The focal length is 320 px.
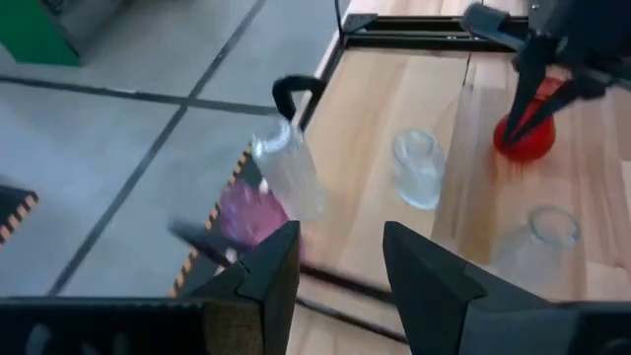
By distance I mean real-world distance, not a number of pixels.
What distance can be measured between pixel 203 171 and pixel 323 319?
1.462 meters

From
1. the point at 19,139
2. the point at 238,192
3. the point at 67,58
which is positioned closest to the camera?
the point at 238,192

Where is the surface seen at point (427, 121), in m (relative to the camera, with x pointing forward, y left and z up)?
(0.430, -0.148, 0.079)

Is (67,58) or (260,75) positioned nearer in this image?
(260,75)

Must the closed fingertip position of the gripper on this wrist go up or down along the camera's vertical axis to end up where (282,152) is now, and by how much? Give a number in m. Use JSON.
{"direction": "up", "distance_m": 0.044}

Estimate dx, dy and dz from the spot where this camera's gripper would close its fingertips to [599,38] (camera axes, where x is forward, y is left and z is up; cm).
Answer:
(9.8, -17.5, 11.2)

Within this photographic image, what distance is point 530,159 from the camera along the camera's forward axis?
40.8 cm

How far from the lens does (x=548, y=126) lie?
38.0 cm

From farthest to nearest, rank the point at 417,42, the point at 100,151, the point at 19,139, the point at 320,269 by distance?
the point at 19,139, the point at 100,151, the point at 417,42, the point at 320,269

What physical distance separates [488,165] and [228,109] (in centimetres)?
171.5

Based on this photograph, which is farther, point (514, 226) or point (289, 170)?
point (514, 226)

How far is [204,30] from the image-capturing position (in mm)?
2506

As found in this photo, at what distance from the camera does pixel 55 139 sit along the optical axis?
2.099 metres

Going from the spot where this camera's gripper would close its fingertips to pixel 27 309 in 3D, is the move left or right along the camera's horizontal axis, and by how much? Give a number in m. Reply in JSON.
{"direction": "left", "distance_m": 0.041}

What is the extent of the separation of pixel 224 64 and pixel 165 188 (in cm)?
100.5

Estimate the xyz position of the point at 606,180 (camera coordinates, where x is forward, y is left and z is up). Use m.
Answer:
(0.382, -0.350, -0.001)

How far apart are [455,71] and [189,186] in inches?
57.66

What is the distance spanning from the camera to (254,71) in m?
2.081

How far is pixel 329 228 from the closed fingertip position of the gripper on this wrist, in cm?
26.6

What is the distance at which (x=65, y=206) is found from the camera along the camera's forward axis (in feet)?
5.707

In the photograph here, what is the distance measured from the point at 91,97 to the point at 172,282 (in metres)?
1.736

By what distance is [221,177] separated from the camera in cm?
162.6

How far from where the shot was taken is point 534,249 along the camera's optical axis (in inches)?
11.59

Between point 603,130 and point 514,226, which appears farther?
point 603,130

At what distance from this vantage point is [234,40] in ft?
7.675

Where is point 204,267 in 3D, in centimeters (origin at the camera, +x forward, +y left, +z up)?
(135.9, 48.2, -37.4)

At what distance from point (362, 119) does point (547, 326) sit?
16.80 inches
